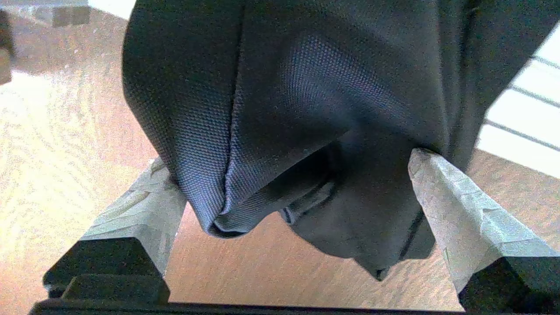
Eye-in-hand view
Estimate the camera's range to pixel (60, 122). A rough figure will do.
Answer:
41 cm
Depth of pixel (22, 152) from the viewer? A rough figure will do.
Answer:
43 cm
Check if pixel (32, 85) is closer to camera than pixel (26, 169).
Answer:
yes
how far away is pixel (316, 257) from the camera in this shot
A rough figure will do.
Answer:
56 cm
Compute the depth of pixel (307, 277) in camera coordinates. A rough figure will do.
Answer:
59 cm
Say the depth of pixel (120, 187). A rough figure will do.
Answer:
47 cm
